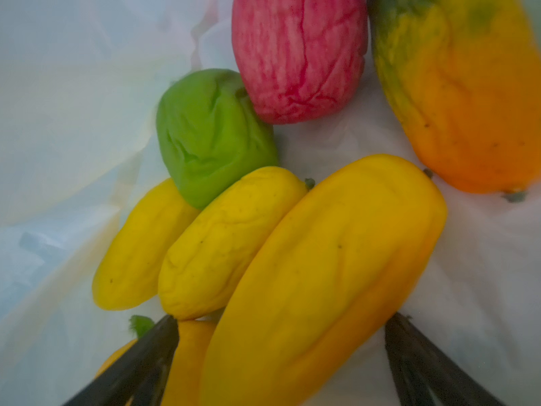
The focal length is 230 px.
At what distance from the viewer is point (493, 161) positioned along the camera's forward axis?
6.5cm

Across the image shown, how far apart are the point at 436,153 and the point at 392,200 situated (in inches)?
0.91

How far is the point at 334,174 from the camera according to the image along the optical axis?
83 millimetres

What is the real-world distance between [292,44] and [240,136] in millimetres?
40

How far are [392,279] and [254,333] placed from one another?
0.156ft

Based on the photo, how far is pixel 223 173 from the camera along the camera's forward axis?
0.105m

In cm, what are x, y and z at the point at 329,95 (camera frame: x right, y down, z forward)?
(2.4, -4.0, 8.8)

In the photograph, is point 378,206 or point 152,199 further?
point 152,199

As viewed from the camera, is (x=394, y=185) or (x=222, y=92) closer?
(x=394, y=185)

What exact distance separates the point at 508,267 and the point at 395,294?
0.047 meters

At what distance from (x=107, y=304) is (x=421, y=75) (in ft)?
0.653

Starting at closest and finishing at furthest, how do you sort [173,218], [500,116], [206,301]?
[500,116], [206,301], [173,218]

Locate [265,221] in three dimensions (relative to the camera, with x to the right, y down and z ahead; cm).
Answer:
(-0.1, 0.7, 9.1)

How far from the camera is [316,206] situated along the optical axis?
78mm

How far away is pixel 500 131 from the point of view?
0.061 meters

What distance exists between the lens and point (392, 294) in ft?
0.243

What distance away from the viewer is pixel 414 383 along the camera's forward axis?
7.5 centimetres

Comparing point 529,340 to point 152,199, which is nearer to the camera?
point 529,340

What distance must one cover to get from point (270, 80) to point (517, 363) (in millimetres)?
129

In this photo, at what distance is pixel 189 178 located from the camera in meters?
0.108

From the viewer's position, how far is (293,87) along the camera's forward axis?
0.278 ft

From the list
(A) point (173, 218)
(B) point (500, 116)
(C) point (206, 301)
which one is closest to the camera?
(B) point (500, 116)

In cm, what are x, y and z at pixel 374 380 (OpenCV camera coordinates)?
(4.6, 7.4, 10.0)
